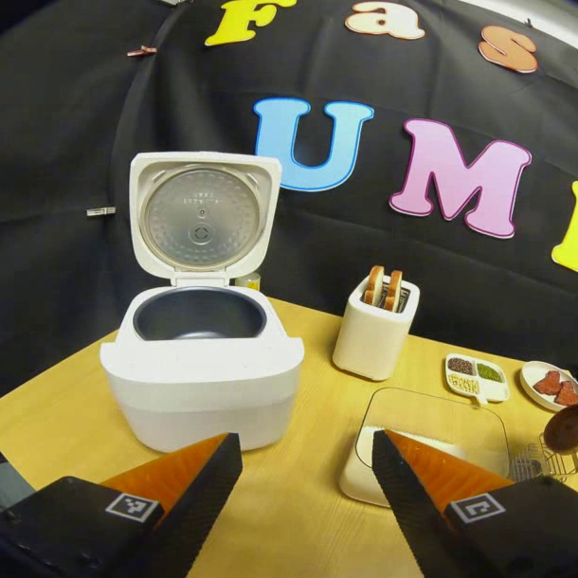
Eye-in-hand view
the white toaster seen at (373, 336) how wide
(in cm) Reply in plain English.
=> The estimated width of the white toaster seen at (373, 336) is 11.5 cm.
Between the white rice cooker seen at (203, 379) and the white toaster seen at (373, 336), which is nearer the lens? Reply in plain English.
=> In the depth comparison of the white toaster seen at (373, 336) and the white rice cooker seen at (203, 379), the closer one is the white rice cooker.
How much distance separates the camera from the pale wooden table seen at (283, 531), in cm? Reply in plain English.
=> Seen from the camera, the pale wooden table seen at (283, 531) lies at a depth of 25.1 cm.
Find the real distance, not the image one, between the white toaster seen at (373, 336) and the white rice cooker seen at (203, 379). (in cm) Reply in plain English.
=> Measured point to point, the white toaster seen at (373, 336) and the white rice cooker seen at (203, 379) are 32.7 cm apart.
